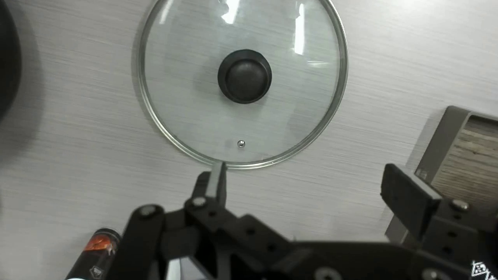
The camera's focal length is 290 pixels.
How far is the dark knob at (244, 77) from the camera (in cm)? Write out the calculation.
Actual size ≈ 5.8 cm
Edges: (244, 49), (244, 103)
Size in pixels = 103 − 49 = 54 px
Distance from the camera = focal length × actual size ÷ size in pixels = 290 × 5.8 ÷ 54 = 31.1 cm
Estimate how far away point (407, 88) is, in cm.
36.8
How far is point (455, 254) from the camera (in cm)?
8.3
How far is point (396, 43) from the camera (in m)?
0.347
